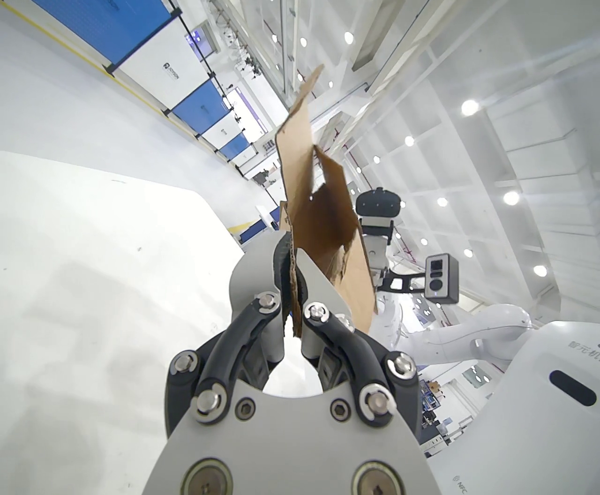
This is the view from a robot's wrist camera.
Say how far the surface at [442, 224] is from the surface at [311, 36]. Reply in plain English.
Somewhere around 18.6 feet.
Distance between the surface at [532, 288] and the surface at [350, 243] please
Reply in plain English.
Around 21.8 feet.
what depth is the surface at [532, 288] at
Reply in plain English.
The camera is 14.5 feet from the surface at [532, 288].
Tell me the depth offset from the surface at [167, 202] to the surface at [442, 224]. Reply in plain English.
Something like 17.3 feet.
which of the surface at [480, 158] and the surface at [350, 243] does the camera see from farther away
Reply in plain English.
I think the surface at [480, 158].
Depth reading at the surface at [359, 53]? Reply in plain English.
Estimated at 14.3 feet.
Estimate the true distance between the surface at [167, 202] and the surface at [359, 53]. Reply in plain English.
18.9 feet
depth from camera for the surface at [311, 36]
Reply in plain English.
It's about 16.6 feet away.
